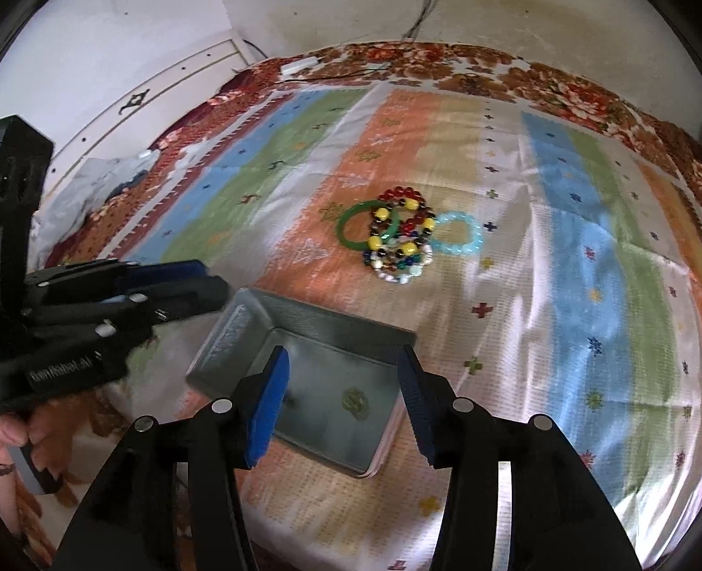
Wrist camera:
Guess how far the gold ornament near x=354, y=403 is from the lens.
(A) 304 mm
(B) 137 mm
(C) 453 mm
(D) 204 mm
(D)
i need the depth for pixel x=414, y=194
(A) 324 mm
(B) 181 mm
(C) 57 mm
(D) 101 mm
(A)
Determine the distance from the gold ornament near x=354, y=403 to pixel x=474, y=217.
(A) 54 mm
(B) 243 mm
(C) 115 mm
(B)
